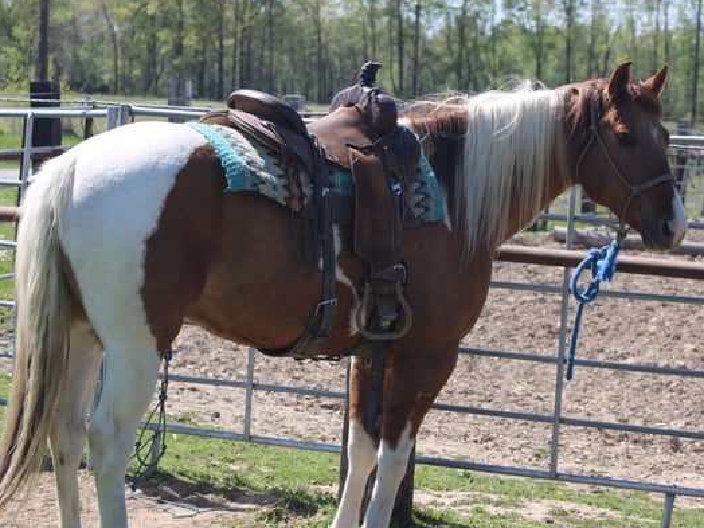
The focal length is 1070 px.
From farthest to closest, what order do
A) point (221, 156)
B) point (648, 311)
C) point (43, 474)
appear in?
point (648, 311), point (43, 474), point (221, 156)

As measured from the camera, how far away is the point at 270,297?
4.16 m

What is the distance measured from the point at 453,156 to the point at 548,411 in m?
3.87

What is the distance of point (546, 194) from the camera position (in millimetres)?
4788

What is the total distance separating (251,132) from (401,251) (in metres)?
0.77

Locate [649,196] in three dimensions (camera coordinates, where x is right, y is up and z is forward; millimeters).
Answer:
(1266, 285, 4565)

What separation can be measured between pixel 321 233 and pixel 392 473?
110cm

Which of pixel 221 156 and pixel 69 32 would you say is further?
pixel 69 32

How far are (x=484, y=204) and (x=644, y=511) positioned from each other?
2648 mm

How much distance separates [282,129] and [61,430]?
59.3 inches

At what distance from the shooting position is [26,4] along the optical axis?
35.6 meters

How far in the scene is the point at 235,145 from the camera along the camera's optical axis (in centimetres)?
412

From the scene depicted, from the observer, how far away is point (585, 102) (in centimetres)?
464

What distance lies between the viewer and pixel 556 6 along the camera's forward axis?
153 feet

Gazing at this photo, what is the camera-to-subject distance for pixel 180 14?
4118 cm

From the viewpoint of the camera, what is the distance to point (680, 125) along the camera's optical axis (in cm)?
2350

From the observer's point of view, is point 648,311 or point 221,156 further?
point 648,311

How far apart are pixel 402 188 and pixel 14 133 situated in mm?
22702

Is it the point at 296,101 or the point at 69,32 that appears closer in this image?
the point at 296,101

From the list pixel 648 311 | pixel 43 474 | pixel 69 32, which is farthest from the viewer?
pixel 69 32

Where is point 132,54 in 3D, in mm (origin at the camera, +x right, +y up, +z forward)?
(-9041, 8617, 44116)

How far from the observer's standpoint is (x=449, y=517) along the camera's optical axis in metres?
5.62

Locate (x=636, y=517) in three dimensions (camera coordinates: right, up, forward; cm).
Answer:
(163, -146, 608)
